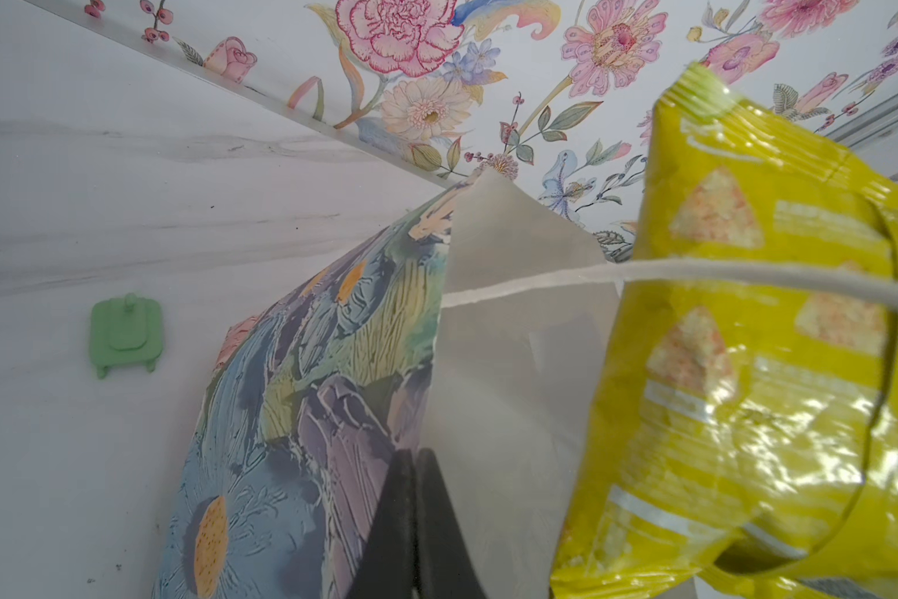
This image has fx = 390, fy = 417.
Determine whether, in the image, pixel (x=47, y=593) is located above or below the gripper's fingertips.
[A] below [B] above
A
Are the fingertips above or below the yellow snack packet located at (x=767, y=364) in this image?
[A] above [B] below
B
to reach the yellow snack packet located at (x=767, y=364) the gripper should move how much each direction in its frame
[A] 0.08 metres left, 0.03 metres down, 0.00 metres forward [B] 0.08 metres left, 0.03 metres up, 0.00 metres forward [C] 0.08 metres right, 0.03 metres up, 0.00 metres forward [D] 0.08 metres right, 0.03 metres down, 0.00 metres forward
C
